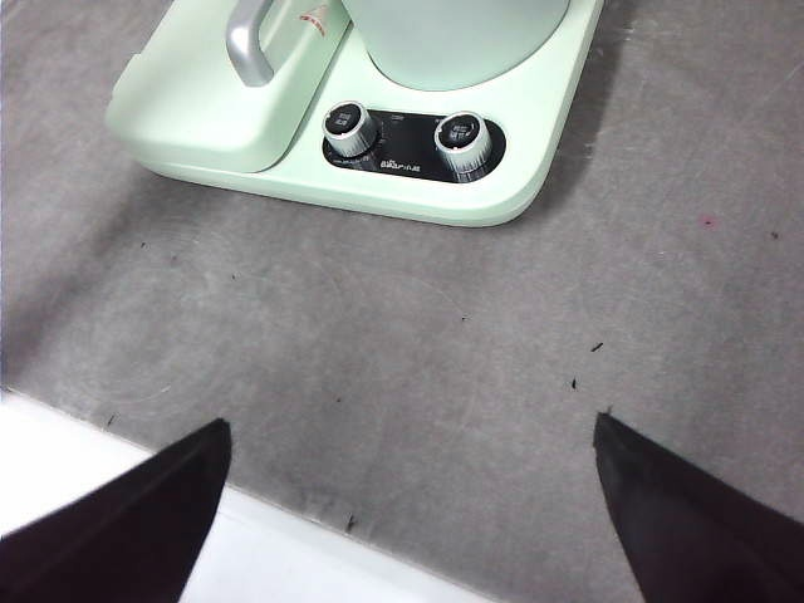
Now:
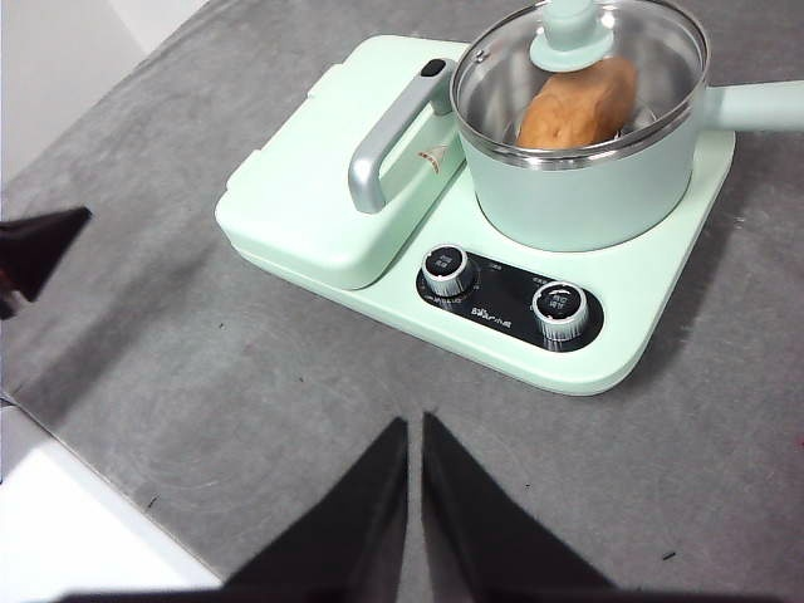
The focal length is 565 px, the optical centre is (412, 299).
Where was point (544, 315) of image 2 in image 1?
[448, 148]
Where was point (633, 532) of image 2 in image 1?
[563, 334]
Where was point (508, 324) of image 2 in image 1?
[417, 169]
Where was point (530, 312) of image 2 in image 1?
[436, 151]
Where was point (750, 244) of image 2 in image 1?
[641, 53]
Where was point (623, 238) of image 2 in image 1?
[514, 62]
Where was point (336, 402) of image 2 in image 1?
[271, 289]
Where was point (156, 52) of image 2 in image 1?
out of view
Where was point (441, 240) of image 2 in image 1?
[338, 100]
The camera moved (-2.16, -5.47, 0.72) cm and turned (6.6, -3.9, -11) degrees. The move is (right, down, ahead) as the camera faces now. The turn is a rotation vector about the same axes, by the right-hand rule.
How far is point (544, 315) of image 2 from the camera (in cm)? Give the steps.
Same point in image 1: (448, 148)
Lens distortion: small
Corrected for the turn = (448, 148) rotated by (-6.6, 3.9, 11) degrees = (507, 228)
Shift in y = 228 − 315 = -87 px
Pixels from centre = 228 − 299 = -71 px
Depth = (focal length × move down − pixels from centre × move ahead) ÷ shift = (565 × (-5.47) − (-71) × 0.72) ÷ (-87) = (-3090.55 − (-51.12)) ÷ (-87) = -3039.43 ÷ (-87) = 34.9 cm
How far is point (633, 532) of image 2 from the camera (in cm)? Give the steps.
Same point in image 1: (563, 334)
Lens distortion: small
Corrected for the turn = (563, 334) rotated by (-6.6, 3.9, 11) degrees = (592, 434)
Shift in y = 434 − 532 = -98 px
Pixels from centre = 434 − 299 = 135 px
Depth = (focal length × move down − pixels from centre × move ahead) ÷ shift = (565 × (-5.47) − 135 × 0.72) ÷ (-98) = (-3090.55 − 97.2) ÷ (-98) = -3187.75 ÷ (-98) = 32.5 cm
